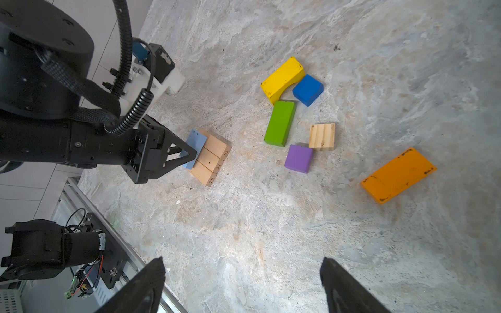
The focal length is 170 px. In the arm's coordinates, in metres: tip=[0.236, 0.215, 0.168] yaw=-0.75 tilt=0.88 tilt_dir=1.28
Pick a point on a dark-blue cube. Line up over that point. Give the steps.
Dark-blue cube: at (308, 89)
Where the gripper would land: (296, 243)
Offset right in the picture ~ 0.040 m
Offset up in the picture ~ 0.190 m
Picture right, in the arm's axes = (cos(yaw), sin(yaw)) = (cos(-0.75), sin(-0.75)) = (0.732, -0.682)
Picture up, in the arm's axes = (-sin(yaw), cos(yaw)) = (0.682, 0.732)
Move = offset right * picture right + offset up * picture up = 0.040 * (0.732, -0.682) + 0.190 * (0.682, 0.732) = (0.159, 0.112) m
Target = tip + move = (0.236, 0.215) + (0.159, 0.112) = (0.395, 0.327) m
Distance to move = sqrt(0.159**2 + 0.112**2) = 0.194 m
Lined up before moving (within 0.02 m)? 0.194 >= 0.02, so no
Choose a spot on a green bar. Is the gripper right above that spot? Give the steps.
Green bar: at (284, 109)
Where the gripper would land: (296, 243)
Offset right in the picture ~ 0.004 m
Offset up in the picture ~ 0.173 m
Picture right, in the arm's axes = (cos(yaw), sin(yaw)) = (cos(-0.75), sin(-0.75)) = (0.732, -0.682)
Picture up, in the arm's axes = (-sin(yaw), cos(yaw)) = (0.682, 0.732)
Move = offset right * picture right + offset up * picture up = 0.004 * (0.732, -0.682) + 0.173 * (0.682, 0.732) = (0.121, 0.124) m
Target = tip + move = (0.236, 0.215) + (0.121, 0.124) = (0.357, 0.339) m
Distance to move = sqrt(0.121**2 + 0.124**2) = 0.173 m
Lined up (within 0.02 m)? 0.173 >= 0.02, so no
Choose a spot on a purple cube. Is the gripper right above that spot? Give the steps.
Purple cube: at (300, 154)
Where the gripper would land: (296, 243)
Offset right in the picture ~ 0.019 m
Offset up in the picture ~ 0.105 m
Picture right, in the arm's axes = (cos(yaw), sin(yaw)) = (cos(-0.75), sin(-0.75)) = (0.732, -0.682)
Picture up, in the arm's axes = (-sin(yaw), cos(yaw)) = (0.682, 0.732)
Move = offset right * picture right + offset up * picture up = 0.019 * (0.732, -0.682) + 0.105 * (0.682, 0.732) = (0.086, 0.064) m
Target = tip + move = (0.236, 0.215) + (0.086, 0.064) = (0.322, 0.279) m
Distance to move = sqrt(0.086**2 + 0.064**2) = 0.107 m
Lined up (within 0.02 m)? 0.107 >= 0.02, so no
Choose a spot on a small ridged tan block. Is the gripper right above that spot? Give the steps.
Small ridged tan block: at (322, 131)
Where the gripper would land: (296, 243)
Offset right in the picture ~ 0.050 m
Offset up in the picture ~ 0.130 m
Picture right, in the arm's axes = (cos(yaw), sin(yaw)) = (cos(-0.75), sin(-0.75)) = (0.732, -0.682)
Picture up, in the arm's axes = (-sin(yaw), cos(yaw)) = (0.682, 0.732)
Move = offset right * picture right + offset up * picture up = 0.050 * (0.732, -0.682) + 0.130 * (0.682, 0.732) = (0.125, 0.061) m
Target = tip + move = (0.236, 0.215) + (0.125, 0.061) = (0.361, 0.276) m
Distance to move = sqrt(0.125**2 + 0.061**2) = 0.139 m
Lined up (within 0.02 m)? 0.139 >= 0.02, so no
